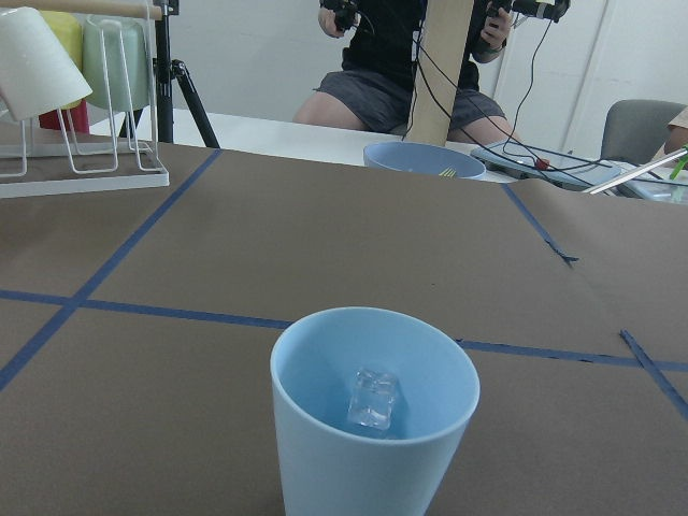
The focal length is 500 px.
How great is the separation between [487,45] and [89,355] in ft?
4.674

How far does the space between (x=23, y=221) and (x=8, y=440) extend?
261mm

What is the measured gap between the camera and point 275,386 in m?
0.170

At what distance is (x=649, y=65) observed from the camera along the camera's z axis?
241.8cm

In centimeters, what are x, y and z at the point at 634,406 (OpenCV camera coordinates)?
(18.2, 9.1, 31.2)

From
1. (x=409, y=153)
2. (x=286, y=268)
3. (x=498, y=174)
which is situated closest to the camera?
(x=286, y=268)

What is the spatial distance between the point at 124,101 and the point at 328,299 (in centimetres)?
33.3

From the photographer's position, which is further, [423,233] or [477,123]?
[477,123]

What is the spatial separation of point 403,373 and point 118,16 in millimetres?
486

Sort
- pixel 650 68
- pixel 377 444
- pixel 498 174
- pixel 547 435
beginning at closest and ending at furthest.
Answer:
pixel 377 444, pixel 547 435, pixel 498 174, pixel 650 68

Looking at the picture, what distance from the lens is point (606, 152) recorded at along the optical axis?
5.546 feet

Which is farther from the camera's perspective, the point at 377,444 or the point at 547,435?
the point at 547,435

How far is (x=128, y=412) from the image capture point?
261 millimetres

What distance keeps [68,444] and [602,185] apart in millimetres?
1011

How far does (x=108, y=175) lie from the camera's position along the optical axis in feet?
1.759

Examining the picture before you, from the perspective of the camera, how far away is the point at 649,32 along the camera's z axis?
2.352 m

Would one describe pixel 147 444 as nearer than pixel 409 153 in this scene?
Yes

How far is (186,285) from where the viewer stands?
377 millimetres

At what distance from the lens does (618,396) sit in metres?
0.318

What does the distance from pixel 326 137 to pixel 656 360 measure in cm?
100.6

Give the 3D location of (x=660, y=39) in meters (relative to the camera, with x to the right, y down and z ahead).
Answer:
(1.505, -1.056, 2.364)

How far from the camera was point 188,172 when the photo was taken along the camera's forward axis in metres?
0.596

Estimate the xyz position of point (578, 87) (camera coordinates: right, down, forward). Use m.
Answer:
(1.160, -0.858, 2.471)
